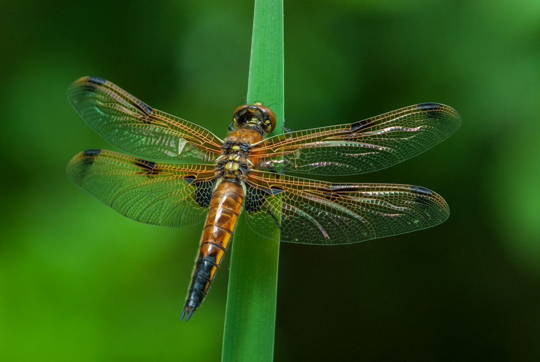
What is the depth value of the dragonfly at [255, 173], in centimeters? 8 centimeters.
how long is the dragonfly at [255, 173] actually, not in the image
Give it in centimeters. 7 centimeters.
